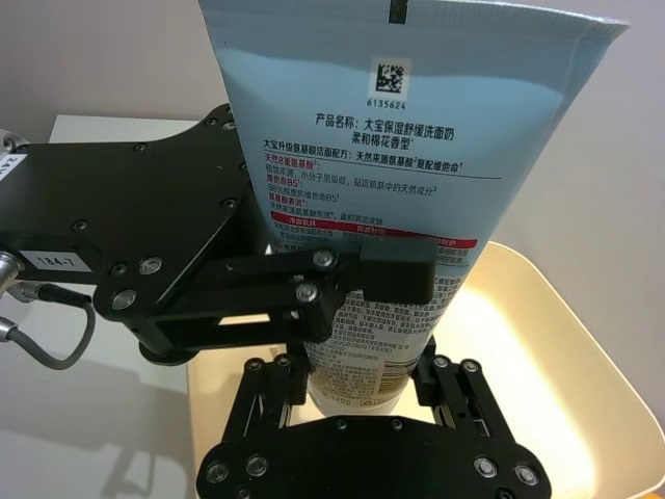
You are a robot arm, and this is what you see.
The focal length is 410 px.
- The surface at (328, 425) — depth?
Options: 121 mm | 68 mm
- 121 mm
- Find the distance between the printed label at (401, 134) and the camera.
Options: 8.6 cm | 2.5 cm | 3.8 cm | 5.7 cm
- 8.6 cm
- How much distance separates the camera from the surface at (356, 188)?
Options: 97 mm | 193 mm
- 97 mm
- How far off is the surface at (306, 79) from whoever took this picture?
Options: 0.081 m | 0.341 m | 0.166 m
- 0.081 m
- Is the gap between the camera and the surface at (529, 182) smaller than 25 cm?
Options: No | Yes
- No
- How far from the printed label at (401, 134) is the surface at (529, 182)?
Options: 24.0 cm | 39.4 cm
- 39.4 cm
